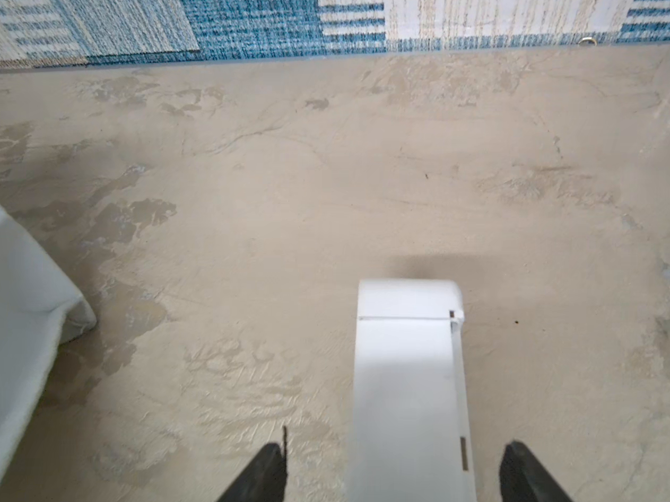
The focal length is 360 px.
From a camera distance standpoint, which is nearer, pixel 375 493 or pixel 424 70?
pixel 375 493

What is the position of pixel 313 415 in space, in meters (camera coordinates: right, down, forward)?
(-0.010, 0.086, 0.201)

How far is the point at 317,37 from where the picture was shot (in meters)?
0.421

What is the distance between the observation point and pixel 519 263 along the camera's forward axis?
0.226 meters

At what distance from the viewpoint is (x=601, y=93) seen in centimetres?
30.1

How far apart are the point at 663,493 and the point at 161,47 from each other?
569mm

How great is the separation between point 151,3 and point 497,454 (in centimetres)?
50.0

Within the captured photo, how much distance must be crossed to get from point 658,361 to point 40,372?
1.092 feet

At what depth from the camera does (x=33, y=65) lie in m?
0.482

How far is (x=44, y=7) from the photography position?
0.440m

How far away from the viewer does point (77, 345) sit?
25.3 centimetres

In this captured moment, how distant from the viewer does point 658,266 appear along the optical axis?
8.12 inches

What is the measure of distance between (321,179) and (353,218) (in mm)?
47

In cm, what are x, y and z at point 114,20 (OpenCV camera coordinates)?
(-23.1, -23.0, 44.0)

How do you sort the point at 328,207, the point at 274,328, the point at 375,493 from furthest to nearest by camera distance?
1. the point at 328,207
2. the point at 274,328
3. the point at 375,493

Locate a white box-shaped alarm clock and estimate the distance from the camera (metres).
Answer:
(408, 390), 0.131 metres

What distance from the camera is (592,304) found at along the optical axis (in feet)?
0.661

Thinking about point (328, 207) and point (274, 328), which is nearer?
point (274, 328)
